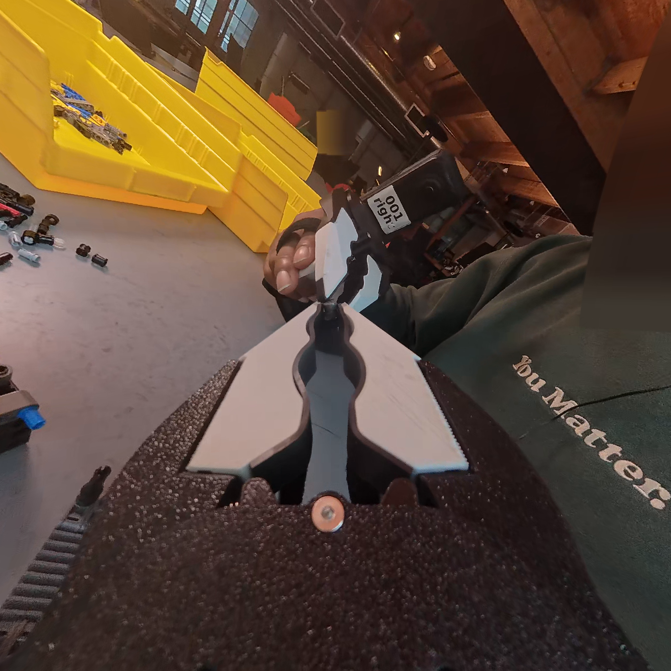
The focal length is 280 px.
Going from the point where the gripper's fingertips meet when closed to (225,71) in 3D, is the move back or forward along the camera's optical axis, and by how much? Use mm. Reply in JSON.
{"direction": "forward", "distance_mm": 431}

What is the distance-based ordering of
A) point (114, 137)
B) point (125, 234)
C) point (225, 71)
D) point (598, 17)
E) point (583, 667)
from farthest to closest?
point (598, 17) → point (225, 71) → point (114, 137) → point (125, 234) → point (583, 667)

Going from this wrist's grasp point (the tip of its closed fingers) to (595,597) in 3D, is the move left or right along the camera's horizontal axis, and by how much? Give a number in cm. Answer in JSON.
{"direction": "right", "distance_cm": 4.2}

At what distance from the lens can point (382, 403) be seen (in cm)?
8.0

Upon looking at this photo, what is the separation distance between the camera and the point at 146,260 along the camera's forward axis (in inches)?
10.42

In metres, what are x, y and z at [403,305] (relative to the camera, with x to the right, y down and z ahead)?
(0.107, -0.046, 0.441)

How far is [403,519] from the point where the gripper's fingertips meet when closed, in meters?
0.113

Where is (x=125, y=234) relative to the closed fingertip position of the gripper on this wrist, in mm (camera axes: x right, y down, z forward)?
(-203, -83, 119)

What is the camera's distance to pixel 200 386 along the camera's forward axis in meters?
0.205

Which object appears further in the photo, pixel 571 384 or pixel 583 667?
pixel 571 384

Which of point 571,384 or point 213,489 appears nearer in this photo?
point 213,489

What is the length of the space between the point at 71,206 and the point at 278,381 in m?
0.303

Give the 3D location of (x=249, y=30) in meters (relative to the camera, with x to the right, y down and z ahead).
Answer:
(-1.265, -4.478, 4.134)

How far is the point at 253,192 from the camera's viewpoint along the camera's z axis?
1.291ft

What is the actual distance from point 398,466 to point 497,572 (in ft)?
0.080

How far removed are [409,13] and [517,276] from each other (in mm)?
5701

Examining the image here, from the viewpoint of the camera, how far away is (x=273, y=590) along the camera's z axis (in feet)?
0.141

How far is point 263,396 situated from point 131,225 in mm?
305

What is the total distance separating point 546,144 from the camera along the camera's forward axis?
11.306 feet

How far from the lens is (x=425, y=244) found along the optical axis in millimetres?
3877

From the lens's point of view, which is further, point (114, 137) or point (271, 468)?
point (114, 137)

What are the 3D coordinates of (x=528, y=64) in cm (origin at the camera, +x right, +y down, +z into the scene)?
(201.9, -284.3, 295.0)

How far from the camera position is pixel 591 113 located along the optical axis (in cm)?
310.7

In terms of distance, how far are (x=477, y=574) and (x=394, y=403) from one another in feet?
0.132

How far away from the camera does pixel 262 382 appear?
87 mm

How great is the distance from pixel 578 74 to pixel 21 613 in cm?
483.9

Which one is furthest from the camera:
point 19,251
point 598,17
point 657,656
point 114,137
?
point 598,17
